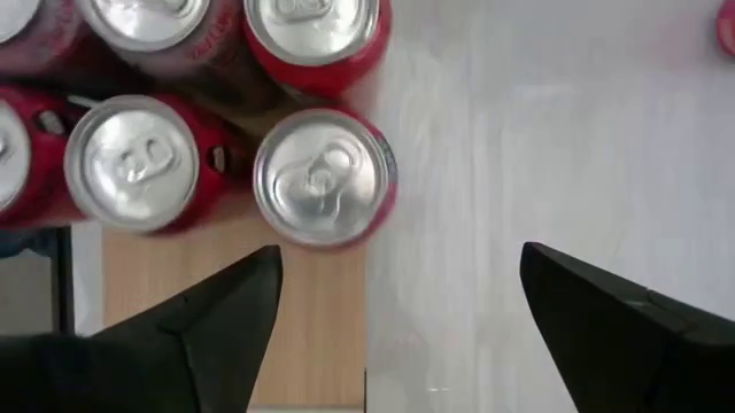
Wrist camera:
**If a tool sweeps the Diet Coke can near 156,165 rightward in the camera image, does the Diet Coke can near 156,165 get closer to the red can near 39,116?**
no

**Turn the picture upside down. Is the Diet Coke can near 156,165 now to the left or right of the red can near 39,116?**
left

